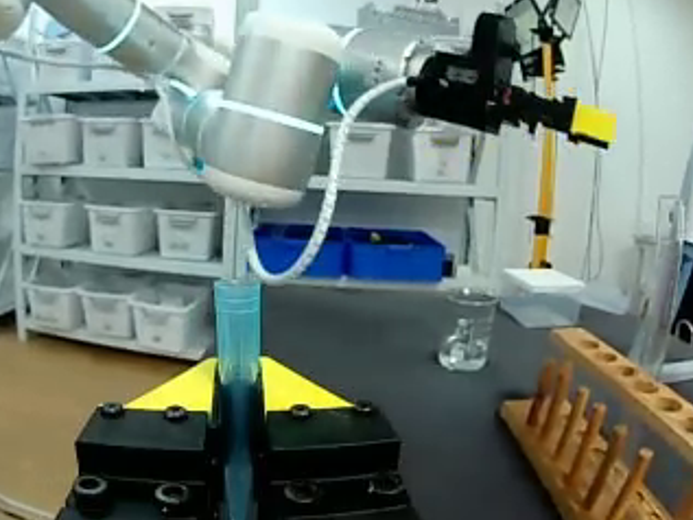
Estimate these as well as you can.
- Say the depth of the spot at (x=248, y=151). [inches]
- 15.1in
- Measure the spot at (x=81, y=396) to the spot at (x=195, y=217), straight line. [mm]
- 953mm
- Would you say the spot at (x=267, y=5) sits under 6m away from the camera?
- yes
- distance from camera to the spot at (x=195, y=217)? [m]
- 1.986m
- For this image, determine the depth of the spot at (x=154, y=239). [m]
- 2.123m
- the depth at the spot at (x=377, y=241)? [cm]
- 218.5cm
